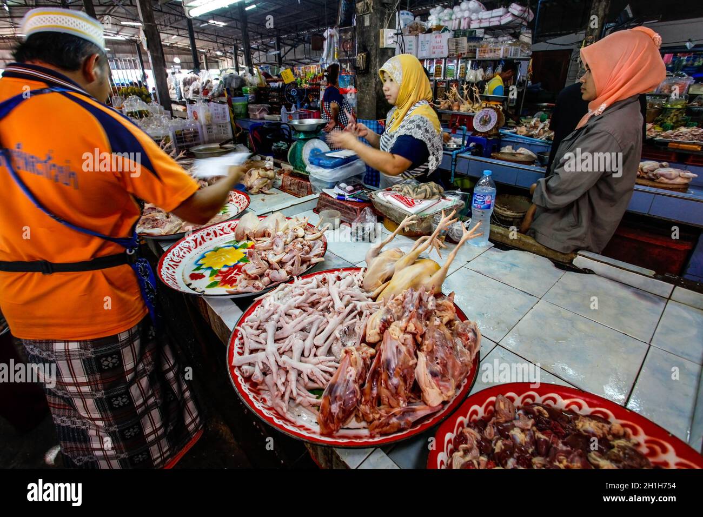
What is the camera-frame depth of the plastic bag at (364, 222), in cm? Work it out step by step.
Edge pixels: (366, 206), (366, 242)
Real size parallel to the image plane ≈ 29.8 cm
Size in the image = 242 − 206 = 36 px
Focal length ≈ 320 px
Depth = focal length × real size ÷ size in the image = 320 × 29.8 ÷ 36 = 264.9 cm
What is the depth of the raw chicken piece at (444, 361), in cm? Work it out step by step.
Edge pixels: (459, 320), (429, 406)
Real size parallel to the image plane ≈ 36.3 cm
Size in the image = √((459 − 429)² + (406 − 320)²) = 91 px
Depth = focal length × real size ÷ size in the image = 320 × 36.3 ÷ 91 = 127.6 cm
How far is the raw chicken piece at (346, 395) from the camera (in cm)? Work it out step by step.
Edge pixels: (361, 343), (330, 436)
Real size parallel to the image plane ≈ 37.0 cm
Size in the image = √((361 − 330)² + (436 − 343)²) = 98 px
Depth = focal length × real size ÷ size in the image = 320 × 37.0 ÷ 98 = 120.8 cm
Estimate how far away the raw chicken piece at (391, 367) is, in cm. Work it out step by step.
Edge pixels: (400, 323), (367, 422)
Real size parallel to the image plane ≈ 40.6 cm
Size in the image = √((400 − 367)² + (422 − 323)²) = 104 px
Depth = focal length × real size ÷ size in the image = 320 × 40.6 ÷ 104 = 124.9 cm
